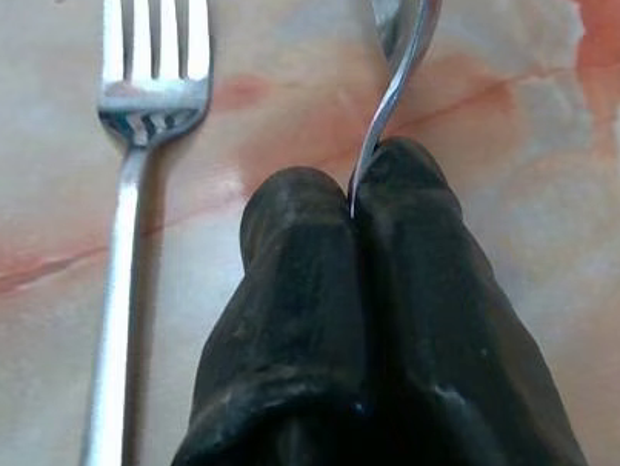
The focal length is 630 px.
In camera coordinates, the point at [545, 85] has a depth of 5.6 inches.
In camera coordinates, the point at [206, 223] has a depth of 4.6 inches.
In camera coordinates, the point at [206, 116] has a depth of 5.2 inches.
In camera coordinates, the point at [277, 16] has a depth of 5.8 inches.
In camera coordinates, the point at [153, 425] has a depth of 3.7 inches.
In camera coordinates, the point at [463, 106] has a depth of 5.4 inches.
